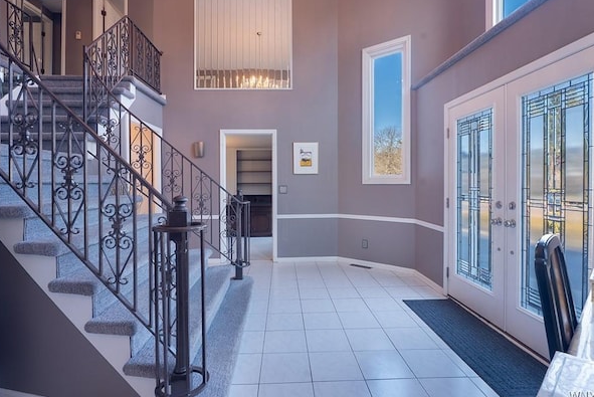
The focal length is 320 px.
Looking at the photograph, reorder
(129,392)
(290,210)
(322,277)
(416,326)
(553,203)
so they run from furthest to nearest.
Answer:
(290,210)
(322,277)
(416,326)
(553,203)
(129,392)

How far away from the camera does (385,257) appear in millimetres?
4851

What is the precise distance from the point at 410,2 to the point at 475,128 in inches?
101

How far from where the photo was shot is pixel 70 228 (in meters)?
1.86

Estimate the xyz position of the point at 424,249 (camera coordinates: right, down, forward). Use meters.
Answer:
(1.71, 0.68, 4.27)

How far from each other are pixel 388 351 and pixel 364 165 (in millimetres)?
3078

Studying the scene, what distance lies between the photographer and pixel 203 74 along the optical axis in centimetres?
537

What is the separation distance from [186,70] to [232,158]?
316 centimetres

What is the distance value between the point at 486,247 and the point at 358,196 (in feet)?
7.59

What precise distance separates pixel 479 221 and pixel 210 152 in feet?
12.9

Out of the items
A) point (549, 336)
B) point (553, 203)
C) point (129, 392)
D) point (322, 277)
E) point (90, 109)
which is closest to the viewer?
point (549, 336)

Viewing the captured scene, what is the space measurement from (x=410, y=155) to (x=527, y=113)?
2.13 m

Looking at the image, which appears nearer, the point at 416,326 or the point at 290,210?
the point at 416,326

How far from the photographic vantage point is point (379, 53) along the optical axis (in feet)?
16.0

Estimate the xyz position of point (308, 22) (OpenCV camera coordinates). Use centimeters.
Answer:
(19, -288, 522)

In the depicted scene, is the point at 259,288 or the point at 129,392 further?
the point at 259,288

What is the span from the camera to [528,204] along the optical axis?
247 centimetres

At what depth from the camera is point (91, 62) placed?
11.0ft

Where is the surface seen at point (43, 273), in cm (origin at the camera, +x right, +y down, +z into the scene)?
(-145, 43, 191)

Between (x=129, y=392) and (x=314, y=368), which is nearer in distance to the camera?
(x=129, y=392)

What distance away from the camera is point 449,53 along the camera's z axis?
4.34 metres

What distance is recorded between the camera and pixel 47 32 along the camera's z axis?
6.20 metres

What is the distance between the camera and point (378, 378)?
2.16 metres
